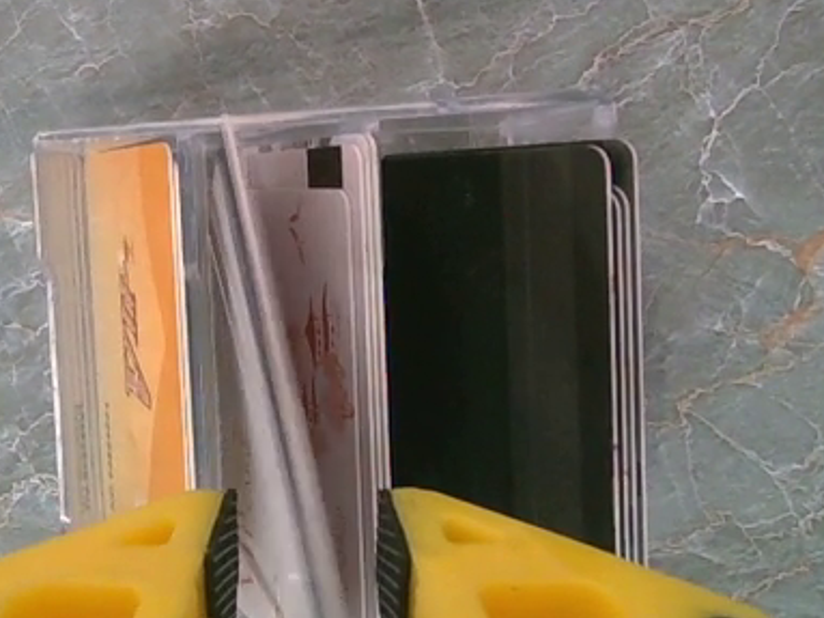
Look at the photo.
> Does the ray from the fingers go within 1.3 centimeters of the black card @ (495, 233)? Format: JSON
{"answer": false}
> Is the orange card @ (132, 179) less than 20 centimeters from the gripper's fingertips? Format: JSON
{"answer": true}
> Moving forward 1 centimeter along where it's aimed, does the hand stay short of the black card @ (495, 233)? Format: JSON
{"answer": true}
